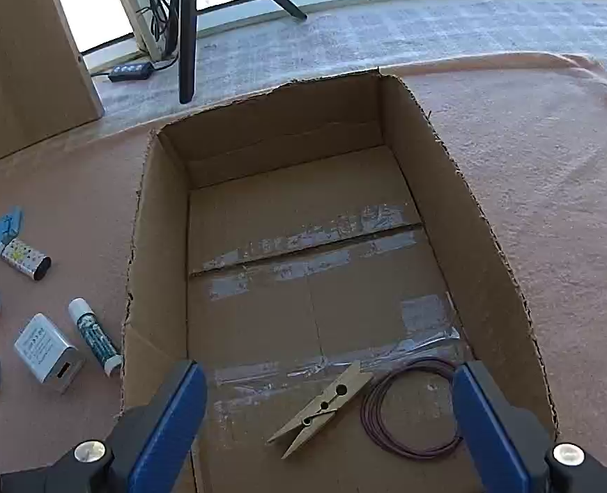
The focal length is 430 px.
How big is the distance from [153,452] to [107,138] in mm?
399

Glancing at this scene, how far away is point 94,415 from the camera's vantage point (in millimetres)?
233

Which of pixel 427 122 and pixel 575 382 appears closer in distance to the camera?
pixel 575 382

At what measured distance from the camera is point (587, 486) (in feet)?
0.18

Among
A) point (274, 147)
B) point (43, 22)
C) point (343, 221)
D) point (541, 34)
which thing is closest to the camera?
point (343, 221)

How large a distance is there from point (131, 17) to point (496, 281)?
0.51 m

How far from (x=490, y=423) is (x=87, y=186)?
386mm

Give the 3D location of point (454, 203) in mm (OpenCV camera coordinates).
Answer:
(77, -22, 212)

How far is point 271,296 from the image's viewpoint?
0.26 m

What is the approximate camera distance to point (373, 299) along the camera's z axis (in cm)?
24.1

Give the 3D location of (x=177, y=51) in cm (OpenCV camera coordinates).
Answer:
(-16.3, -24.8, 49.3)

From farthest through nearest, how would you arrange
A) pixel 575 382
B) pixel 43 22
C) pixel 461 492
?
pixel 43 22 → pixel 575 382 → pixel 461 492

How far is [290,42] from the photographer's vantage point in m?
0.46

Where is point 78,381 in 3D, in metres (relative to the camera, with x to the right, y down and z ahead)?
(-0.152, 0.089, 0.249)

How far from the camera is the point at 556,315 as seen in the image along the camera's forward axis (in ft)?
0.70

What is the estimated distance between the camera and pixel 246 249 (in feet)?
0.92

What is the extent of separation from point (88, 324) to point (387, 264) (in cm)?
19.7

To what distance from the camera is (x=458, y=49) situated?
0.39 m

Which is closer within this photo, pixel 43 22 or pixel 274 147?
pixel 274 147

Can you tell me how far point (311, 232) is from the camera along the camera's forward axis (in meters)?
0.28

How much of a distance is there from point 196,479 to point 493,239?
19.0 centimetres

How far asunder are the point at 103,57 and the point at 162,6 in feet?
0.48

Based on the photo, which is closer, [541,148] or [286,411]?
[286,411]
